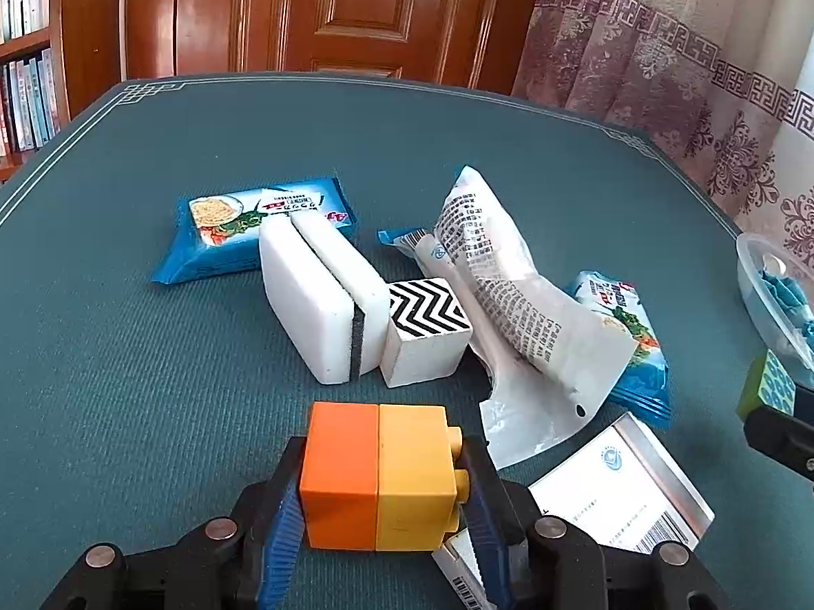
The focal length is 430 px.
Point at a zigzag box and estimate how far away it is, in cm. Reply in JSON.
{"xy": [430, 326], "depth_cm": 15.4}
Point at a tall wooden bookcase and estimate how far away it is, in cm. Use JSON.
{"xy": [82, 56], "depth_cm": 47.2}
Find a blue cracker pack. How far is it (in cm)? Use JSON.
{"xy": [215, 239], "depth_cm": 18.2}
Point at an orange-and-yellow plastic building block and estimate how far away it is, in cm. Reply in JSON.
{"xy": [380, 485], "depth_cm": 9.7}
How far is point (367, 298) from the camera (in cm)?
14.0
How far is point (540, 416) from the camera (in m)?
0.150
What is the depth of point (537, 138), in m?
0.397
